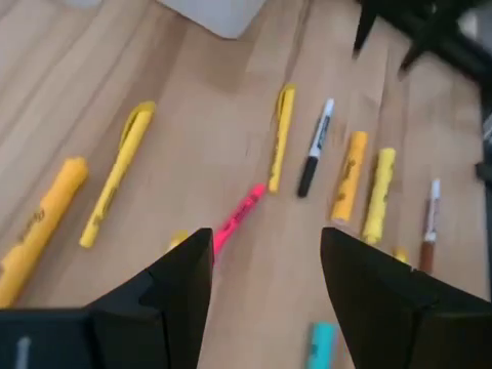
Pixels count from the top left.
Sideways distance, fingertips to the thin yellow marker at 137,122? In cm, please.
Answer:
I'd say 9.8 cm to the left.
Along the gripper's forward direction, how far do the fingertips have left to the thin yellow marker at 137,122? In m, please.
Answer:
0.191 m in the pointing direction.
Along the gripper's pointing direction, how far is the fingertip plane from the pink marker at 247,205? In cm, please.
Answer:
Around 18.3 cm to go.
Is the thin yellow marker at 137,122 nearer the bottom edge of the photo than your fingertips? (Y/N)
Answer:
N.
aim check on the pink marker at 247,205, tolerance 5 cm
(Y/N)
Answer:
N.
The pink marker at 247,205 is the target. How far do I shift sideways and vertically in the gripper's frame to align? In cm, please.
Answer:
Go 0.3 cm to the left and 6.4 cm down.
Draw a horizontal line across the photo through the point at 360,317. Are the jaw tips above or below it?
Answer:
In the photo, the jaw tips are above the point at 360,317.
